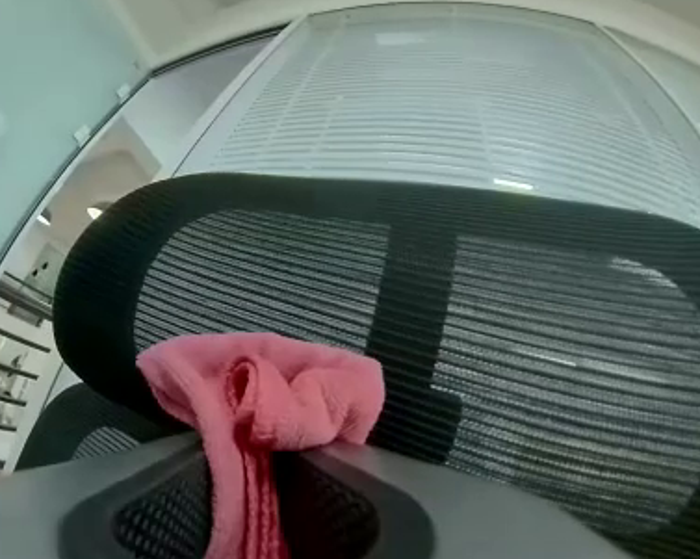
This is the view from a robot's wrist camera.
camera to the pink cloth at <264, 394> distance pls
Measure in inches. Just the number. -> 3.6
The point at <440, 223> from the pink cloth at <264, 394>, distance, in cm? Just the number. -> 11.3
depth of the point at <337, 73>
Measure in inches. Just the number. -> 24.7
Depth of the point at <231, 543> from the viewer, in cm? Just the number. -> 6.9
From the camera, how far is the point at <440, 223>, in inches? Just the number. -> 5.6
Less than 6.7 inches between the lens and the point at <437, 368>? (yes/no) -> yes
